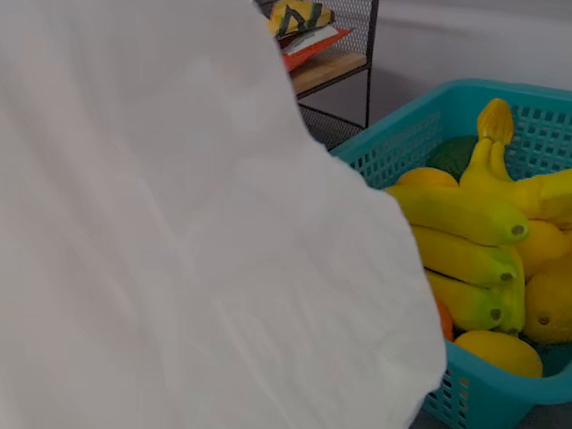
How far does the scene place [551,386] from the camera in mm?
283

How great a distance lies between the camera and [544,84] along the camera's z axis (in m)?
0.585

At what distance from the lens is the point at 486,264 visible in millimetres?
382

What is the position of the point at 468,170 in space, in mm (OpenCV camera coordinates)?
(169, -36, 546)

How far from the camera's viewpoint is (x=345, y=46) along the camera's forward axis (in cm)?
54.2

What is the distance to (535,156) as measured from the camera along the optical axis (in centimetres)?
58.2

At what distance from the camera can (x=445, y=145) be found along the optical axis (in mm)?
592

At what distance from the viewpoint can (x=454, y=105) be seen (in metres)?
0.607

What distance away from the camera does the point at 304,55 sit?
50.4cm

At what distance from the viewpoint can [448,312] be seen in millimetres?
402
